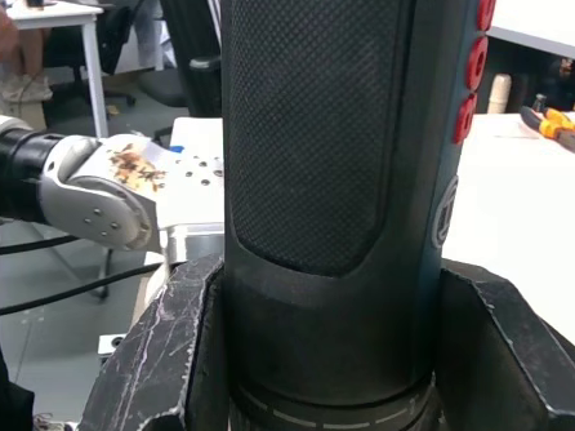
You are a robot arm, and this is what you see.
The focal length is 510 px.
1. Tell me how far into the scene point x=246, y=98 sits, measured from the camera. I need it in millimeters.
68 mm.
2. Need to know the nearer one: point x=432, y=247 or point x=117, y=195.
Point x=432, y=247.
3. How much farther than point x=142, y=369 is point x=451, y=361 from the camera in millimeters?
20 mm.
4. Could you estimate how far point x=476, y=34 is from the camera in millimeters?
64 mm.
